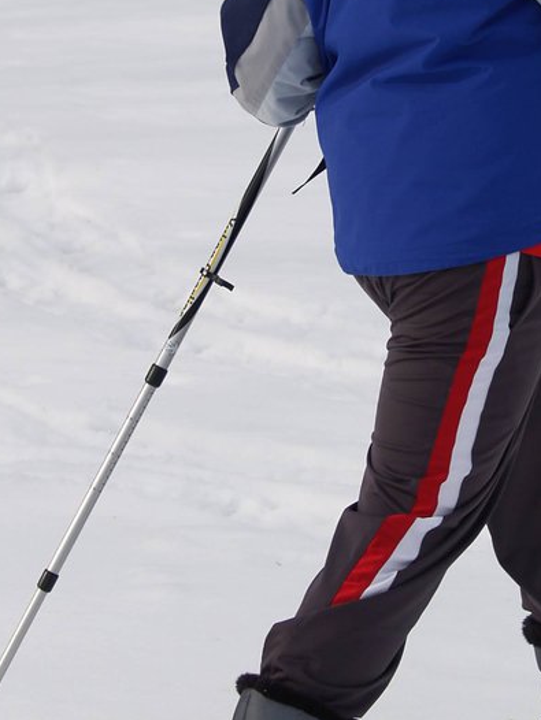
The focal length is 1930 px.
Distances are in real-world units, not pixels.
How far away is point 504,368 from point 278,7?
0.60 m

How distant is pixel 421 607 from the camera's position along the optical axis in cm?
260

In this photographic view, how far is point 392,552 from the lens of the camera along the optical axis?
8.28ft

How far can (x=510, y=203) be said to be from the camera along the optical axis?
2459 mm

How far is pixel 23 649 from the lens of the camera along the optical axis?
3385mm

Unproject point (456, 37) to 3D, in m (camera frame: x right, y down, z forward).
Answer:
(0.24, -0.41, 2.43)

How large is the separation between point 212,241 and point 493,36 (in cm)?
330

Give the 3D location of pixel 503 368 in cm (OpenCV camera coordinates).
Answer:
(30, 1, 252)

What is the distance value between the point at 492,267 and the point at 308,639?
0.54 m

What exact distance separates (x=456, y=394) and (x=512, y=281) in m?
0.16

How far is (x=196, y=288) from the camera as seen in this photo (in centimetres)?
299

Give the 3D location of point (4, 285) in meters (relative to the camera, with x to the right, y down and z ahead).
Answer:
(-0.74, -0.21, 5.45)

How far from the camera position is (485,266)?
8.14ft

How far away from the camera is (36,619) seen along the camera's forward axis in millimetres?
3487

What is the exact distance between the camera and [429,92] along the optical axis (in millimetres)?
2457

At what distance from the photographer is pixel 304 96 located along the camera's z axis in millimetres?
2810
